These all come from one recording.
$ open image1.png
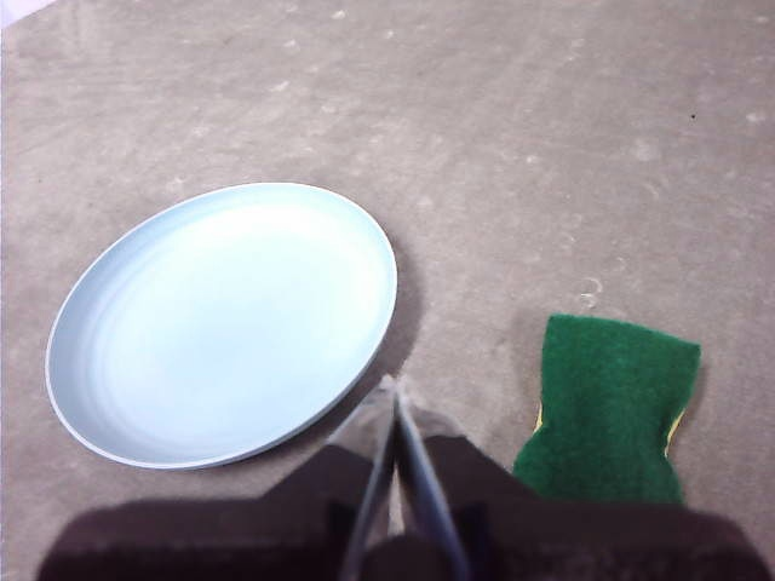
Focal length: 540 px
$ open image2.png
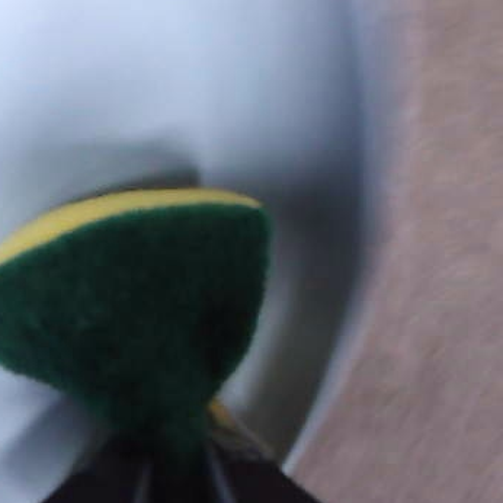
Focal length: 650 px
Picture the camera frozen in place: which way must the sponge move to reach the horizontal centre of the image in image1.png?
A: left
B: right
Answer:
A
